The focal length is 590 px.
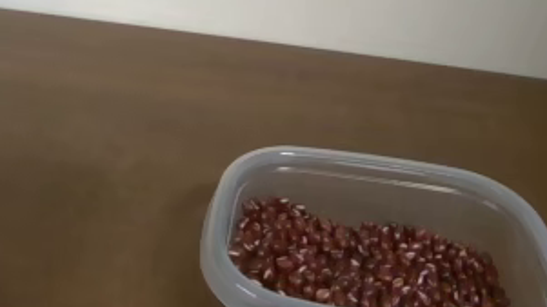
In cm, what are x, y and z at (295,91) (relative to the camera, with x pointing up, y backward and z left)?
(5.7, -54.1, -2.0)

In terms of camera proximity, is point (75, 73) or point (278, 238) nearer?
point (278, 238)

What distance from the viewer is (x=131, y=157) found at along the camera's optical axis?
425 millimetres

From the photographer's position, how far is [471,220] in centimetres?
32.1

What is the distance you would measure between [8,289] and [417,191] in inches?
8.76

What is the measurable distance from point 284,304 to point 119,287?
12.8 cm

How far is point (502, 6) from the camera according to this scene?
0.594 m

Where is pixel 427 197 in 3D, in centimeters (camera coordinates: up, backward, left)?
(-2.3, -32.2, -8.3)

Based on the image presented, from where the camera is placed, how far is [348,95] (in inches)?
21.49

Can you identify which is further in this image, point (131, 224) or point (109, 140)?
point (109, 140)

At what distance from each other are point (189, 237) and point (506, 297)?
0.588ft

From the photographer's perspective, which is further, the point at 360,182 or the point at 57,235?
the point at 57,235

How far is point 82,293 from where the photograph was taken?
319 mm

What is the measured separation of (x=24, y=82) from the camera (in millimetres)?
495

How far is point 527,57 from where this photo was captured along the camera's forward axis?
62.2 centimetres

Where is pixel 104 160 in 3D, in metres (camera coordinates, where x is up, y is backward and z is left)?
(-0.005, -0.417, 0.119)

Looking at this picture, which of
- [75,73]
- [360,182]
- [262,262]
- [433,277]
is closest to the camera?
[262,262]

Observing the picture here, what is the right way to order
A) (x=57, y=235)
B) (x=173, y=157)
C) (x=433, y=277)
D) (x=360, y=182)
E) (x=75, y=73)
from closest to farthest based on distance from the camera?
(x=433, y=277) → (x=360, y=182) → (x=57, y=235) → (x=173, y=157) → (x=75, y=73)

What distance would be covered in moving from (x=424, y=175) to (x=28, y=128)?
11.56 inches

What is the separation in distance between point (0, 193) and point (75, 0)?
309 millimetres

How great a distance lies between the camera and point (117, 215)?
37.2cm

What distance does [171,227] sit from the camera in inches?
14.49

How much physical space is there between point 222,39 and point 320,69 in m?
0.115
